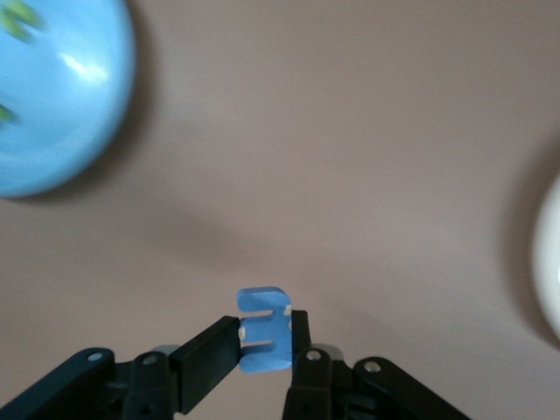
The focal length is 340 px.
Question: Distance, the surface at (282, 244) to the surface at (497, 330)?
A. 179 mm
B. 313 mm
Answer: A

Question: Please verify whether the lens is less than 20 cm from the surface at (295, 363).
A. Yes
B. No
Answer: A

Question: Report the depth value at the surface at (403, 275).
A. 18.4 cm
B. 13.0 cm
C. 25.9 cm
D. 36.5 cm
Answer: C

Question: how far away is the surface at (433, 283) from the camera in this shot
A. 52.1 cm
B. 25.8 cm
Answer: B

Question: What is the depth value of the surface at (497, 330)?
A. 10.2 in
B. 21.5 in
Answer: A

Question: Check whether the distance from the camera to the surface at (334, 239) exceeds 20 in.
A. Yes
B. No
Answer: B

